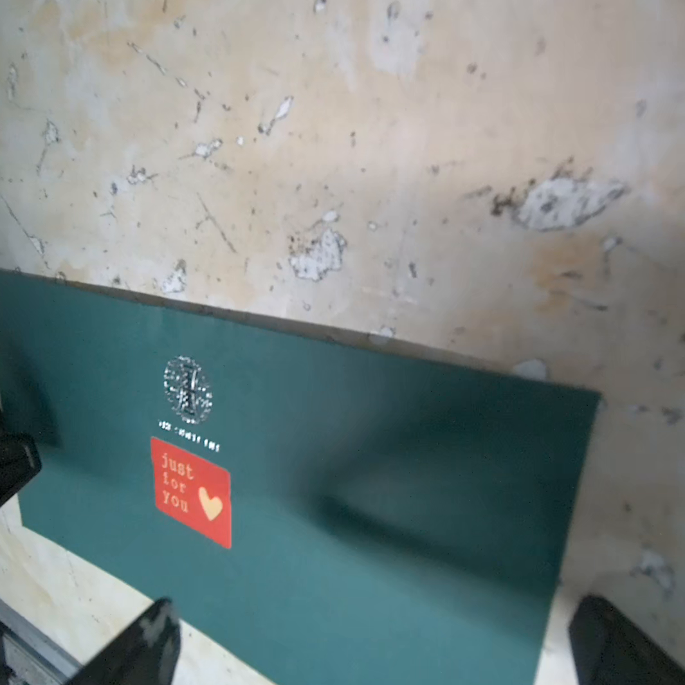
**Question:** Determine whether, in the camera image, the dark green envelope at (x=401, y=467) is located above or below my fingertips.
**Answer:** above

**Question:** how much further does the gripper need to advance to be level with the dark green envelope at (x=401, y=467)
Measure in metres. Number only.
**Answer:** 0.023

